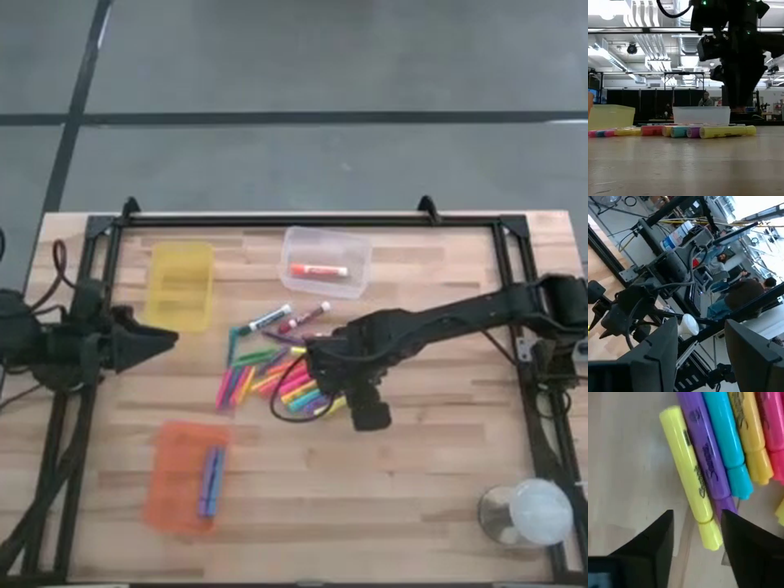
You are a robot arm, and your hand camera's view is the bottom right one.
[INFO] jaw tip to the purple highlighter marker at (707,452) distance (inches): 2
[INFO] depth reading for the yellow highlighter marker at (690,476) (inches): 5
